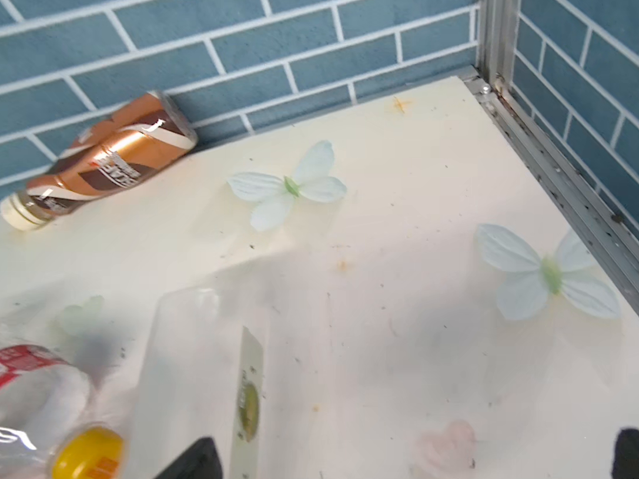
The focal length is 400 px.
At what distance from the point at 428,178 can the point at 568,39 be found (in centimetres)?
17.8

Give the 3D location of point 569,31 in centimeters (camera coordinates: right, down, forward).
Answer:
(22.7, -17.9, 31.6)

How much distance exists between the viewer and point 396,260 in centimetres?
31.4

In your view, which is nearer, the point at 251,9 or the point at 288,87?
the point at 251,9

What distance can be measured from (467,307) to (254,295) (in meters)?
0.16

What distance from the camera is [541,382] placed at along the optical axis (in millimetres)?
232

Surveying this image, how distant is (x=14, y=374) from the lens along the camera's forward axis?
275 mm

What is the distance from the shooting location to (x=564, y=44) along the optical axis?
1.079ft

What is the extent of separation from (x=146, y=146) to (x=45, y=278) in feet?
0.43

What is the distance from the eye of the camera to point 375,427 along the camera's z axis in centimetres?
25.0

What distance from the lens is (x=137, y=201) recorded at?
0.43m

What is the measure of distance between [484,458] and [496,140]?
26.2 centimetres

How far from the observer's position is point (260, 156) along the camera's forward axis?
0.43 meters

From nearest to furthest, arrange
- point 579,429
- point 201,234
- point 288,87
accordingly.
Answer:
point 579,429 → point 201,234 → point 288,87

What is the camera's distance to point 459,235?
1.016ft

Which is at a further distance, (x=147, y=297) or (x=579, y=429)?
(x=147, y=297)

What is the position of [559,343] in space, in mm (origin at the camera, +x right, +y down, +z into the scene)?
(161, 66, 240)

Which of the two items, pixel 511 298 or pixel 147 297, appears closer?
pixel 511 298

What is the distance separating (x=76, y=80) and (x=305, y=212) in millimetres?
245

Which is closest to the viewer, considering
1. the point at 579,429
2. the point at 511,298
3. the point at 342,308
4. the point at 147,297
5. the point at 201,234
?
the point at 579,429

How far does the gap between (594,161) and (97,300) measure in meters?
0.45

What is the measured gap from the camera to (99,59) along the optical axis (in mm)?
414

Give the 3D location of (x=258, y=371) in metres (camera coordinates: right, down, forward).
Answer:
(-0.035, 0.078, 0.270)
